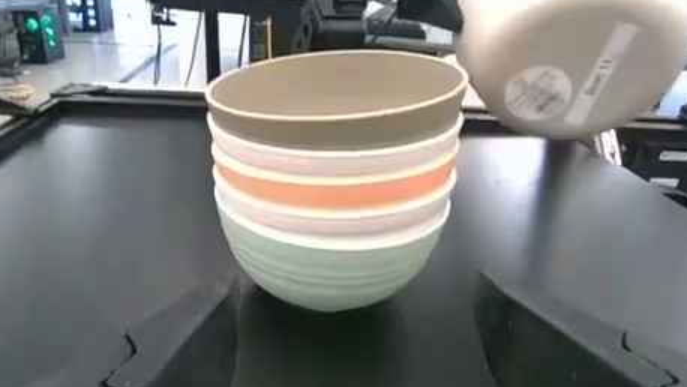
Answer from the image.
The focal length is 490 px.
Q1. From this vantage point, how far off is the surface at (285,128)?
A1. About 22.2 cm.

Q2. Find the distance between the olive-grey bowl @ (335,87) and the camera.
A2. About 34.9 cm.

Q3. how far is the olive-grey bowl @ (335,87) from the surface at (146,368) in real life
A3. About 30.4 cm.

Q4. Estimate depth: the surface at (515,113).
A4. About 39.1 cm.

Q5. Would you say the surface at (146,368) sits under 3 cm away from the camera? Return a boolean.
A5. False

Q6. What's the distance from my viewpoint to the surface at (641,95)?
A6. About 37.1 cm.

